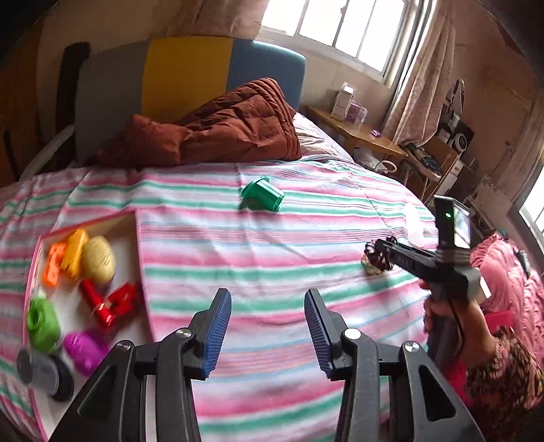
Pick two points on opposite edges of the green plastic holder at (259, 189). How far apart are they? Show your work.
True size ≈ 6.4 cm
Edge pixels: (248, 184), (282, 199)
Size in the image = √((282 - 248)² + (199 - 184)²) = 37 px
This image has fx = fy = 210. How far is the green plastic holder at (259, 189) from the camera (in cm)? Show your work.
Depth = focal length · true size / size in the image = 210 · 6.4 / 37 = 36.3 cm
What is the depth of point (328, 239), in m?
0.353
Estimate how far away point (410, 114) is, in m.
1.129
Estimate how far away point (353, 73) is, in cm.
104.3
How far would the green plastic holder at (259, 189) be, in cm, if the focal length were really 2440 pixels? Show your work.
Depth = focal length · true size / size in the image = 2440 · 6.4 / 37 = 422.1 cm
